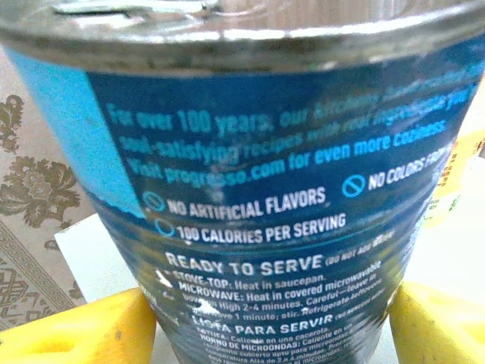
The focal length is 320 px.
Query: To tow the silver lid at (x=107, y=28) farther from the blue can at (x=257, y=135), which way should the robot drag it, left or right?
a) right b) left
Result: b)
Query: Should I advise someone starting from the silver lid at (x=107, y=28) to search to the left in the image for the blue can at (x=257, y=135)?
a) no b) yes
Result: a)
